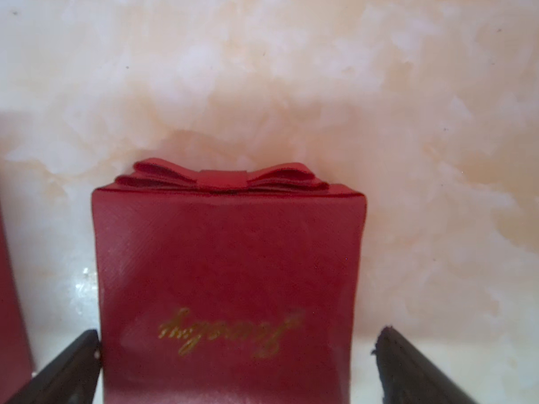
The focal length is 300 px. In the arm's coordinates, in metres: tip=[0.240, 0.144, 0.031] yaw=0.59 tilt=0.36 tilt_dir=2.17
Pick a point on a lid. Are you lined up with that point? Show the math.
Lid: at (225, 271)
Spot straight below the gripper: (237, 348)
Gap right in the image ~ -0.004 m
Gap up in the image ~ 0.025 m
Image right, in the arm's axes = (cos(yaw), sin(yaw)) = (cos(0.59), sin(0.59)) = (0.831, 0.556)
Image up, in the arm's axes = (-sin(yaw), cos(yaw)) = (-0.556, 0.831)
Move = gap right * image right + gap up * image up = -0.004 * (0.831, 0.556) + 0.025 * (-0.556, 0.831) = (-0.017, 0.019) m
Target = tip + move = (0.240, 0.144) + (-0.017, 0.019) = (0.223, 0.163) m
Distance to move = sqrt((-0.017)**2 + 0.019**2) = 0.025 m
Lined up (within 0.02 m)? 0.025 >= 0.02, so no
